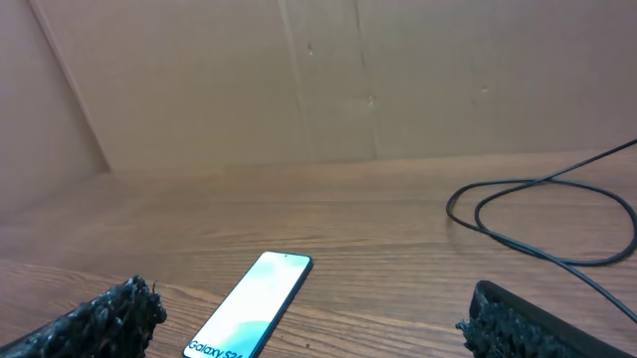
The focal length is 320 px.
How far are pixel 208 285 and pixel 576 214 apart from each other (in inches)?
18.13

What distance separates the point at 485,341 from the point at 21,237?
935mm

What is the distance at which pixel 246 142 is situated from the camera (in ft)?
2.42

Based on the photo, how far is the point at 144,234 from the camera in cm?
58.2

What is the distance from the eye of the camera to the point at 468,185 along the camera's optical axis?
0.49 m

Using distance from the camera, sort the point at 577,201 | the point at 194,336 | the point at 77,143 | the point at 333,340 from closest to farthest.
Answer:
the point at 333,340
the point at 194,336
the point at 577,201
the point at 77,143

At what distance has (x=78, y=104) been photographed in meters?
0.89

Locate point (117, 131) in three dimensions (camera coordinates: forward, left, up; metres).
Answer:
(0.866, 0.534, 0.125)

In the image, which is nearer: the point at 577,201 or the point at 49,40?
the point at 577,201

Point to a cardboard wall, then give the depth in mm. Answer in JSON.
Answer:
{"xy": [318, 81], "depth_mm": 614}

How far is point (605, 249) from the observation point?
1.067ft

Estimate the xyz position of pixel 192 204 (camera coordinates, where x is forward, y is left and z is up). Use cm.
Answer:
(65.2, 24.9, -5.4)

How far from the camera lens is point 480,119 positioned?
548mm

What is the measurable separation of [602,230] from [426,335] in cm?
24.0

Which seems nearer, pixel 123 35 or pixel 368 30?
pixel 368 30

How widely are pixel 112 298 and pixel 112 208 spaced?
78.2cm

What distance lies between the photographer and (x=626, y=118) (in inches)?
18.87

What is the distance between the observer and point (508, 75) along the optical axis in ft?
1.66
